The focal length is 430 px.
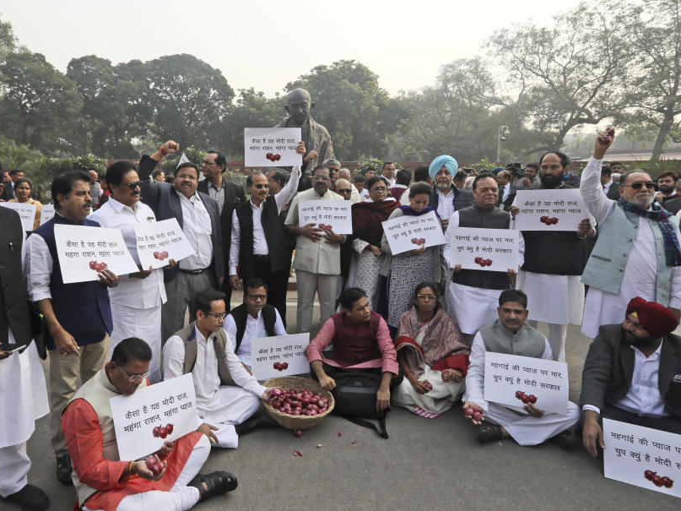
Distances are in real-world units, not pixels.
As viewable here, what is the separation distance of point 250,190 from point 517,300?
2.78 m

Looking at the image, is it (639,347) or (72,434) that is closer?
(72,434)

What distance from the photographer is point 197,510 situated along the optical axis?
97.3 inches

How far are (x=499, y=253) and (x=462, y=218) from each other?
0.48 m

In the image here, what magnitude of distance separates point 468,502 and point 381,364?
135 centimetres

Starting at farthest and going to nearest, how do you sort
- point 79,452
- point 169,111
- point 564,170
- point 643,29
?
point 169,111 > point 643,29 > point 564,170 > point 79,452

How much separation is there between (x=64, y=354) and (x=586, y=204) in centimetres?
416

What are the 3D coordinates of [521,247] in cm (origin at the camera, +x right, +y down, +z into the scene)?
(171, -8, 415)

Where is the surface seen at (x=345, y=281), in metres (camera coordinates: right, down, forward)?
(0.05, 0.31, 5.01)

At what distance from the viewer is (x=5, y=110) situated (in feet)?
103

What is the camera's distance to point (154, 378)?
11.4ft

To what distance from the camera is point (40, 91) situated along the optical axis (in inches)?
1276

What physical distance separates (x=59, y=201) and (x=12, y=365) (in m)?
0.99

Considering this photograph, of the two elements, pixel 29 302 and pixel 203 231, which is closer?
pixel 29 302

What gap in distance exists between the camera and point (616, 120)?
2727 centimetres

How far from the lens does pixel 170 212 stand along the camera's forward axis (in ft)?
12.4

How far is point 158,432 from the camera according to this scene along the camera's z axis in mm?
2412

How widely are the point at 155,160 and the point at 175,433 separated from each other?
7.63 ft

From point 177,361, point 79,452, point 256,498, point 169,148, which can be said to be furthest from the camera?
point 169,148

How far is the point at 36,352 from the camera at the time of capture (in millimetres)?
2450

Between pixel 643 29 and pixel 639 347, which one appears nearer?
pixel 639 347

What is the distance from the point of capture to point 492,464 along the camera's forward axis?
3.06 meters

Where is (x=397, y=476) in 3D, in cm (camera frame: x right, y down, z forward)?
(38, 148, 288)
